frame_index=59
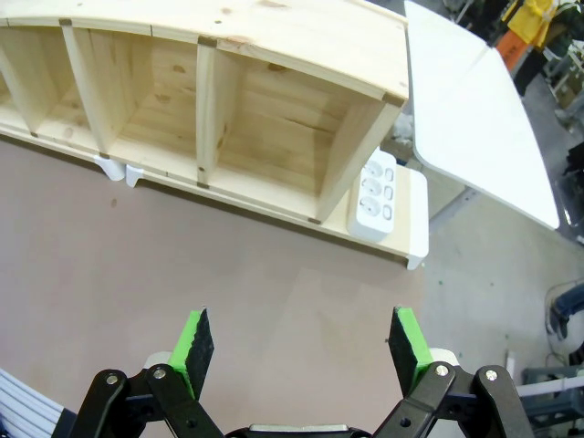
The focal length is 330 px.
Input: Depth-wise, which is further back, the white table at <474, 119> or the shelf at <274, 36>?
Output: the white table
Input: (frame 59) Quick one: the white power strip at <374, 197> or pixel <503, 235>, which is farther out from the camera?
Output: pixel <503, 235>
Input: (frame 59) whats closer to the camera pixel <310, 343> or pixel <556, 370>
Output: pixel <310, 343>
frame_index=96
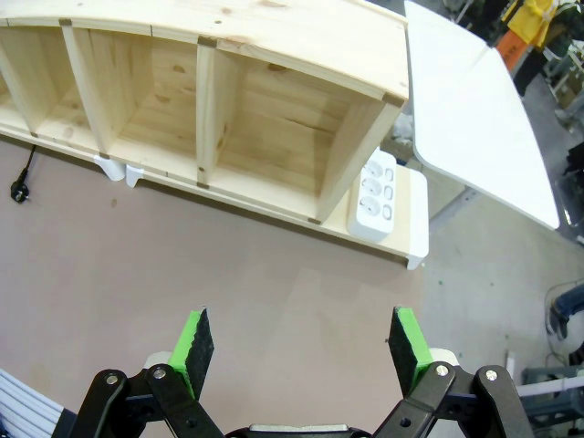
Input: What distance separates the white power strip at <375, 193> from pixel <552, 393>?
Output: 1.85m
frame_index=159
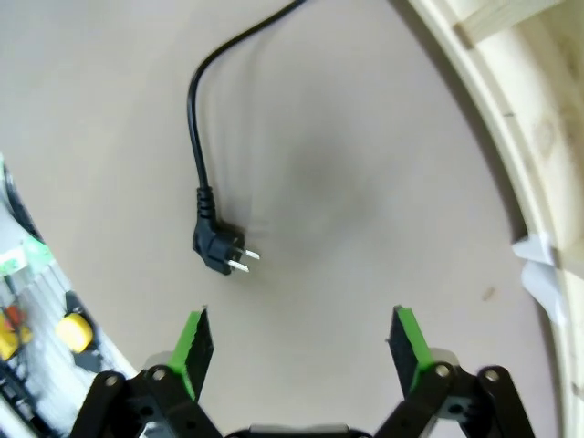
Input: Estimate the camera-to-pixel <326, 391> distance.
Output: 0.30m
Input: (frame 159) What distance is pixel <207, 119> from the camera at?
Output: 0.25m
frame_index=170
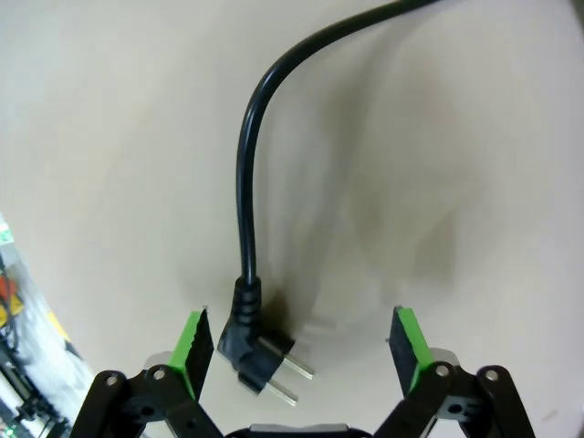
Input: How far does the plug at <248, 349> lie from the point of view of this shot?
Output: 0.16m
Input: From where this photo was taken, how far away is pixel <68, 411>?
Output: 0.55m
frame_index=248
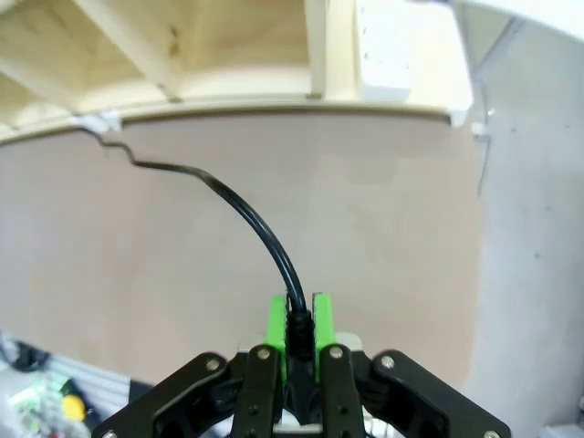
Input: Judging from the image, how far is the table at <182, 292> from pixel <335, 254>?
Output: 0.22m
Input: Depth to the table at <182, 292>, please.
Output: 0.45m
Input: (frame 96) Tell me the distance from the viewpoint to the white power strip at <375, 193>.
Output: 0.55m
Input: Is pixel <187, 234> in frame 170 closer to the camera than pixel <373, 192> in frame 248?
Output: yep
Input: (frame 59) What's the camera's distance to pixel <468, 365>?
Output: 1.54m
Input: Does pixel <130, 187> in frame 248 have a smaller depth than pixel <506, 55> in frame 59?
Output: yep
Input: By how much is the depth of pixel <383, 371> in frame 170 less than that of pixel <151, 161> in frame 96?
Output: 0.32m
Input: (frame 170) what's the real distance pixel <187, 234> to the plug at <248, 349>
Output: 0.07m
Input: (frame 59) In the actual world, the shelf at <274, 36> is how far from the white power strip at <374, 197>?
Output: 0.33m
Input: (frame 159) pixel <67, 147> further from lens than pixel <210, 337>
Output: yep
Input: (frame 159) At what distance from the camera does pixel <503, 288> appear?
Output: 0.28m
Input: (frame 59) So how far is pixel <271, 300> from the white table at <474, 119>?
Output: 0.91m
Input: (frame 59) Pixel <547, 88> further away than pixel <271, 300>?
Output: yep
